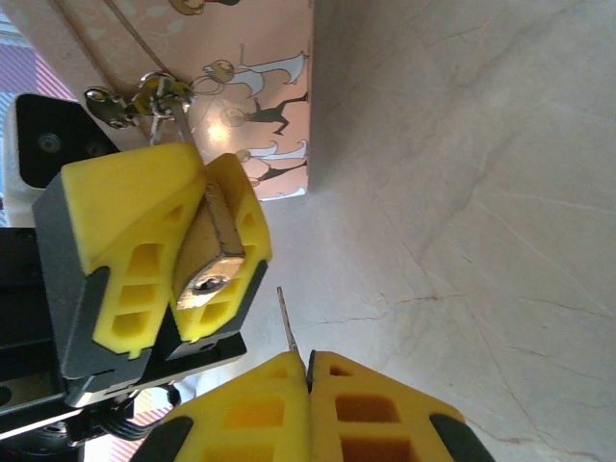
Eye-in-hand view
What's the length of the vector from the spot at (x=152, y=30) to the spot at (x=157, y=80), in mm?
about 19 millimetres

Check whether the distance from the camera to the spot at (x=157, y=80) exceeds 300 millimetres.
nope

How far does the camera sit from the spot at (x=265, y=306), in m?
about 0.340 metres

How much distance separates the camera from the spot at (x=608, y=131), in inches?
about 3.8 inches

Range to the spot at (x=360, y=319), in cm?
about 20.3 centimetres

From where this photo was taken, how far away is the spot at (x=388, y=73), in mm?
about 175 millimetres

